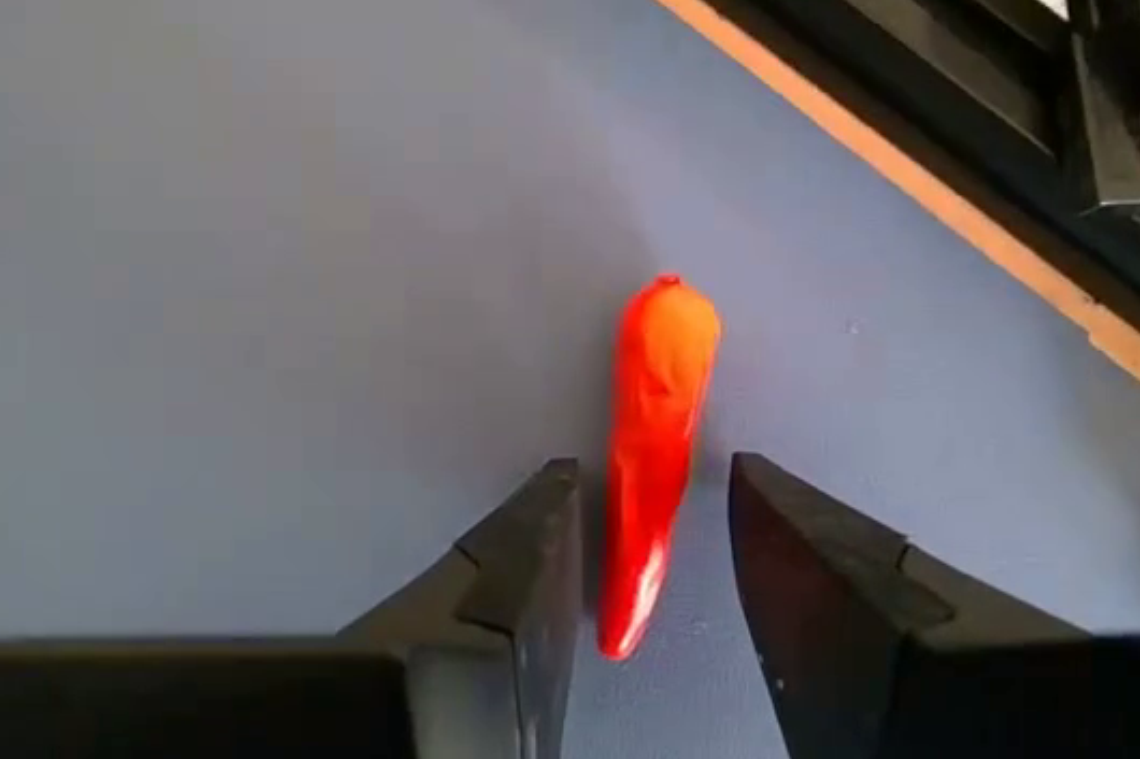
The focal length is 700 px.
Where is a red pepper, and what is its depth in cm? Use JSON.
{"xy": [670, 325], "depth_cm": 10.5}
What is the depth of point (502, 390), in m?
0.113
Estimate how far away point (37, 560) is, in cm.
10.6
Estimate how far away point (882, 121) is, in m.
0.116
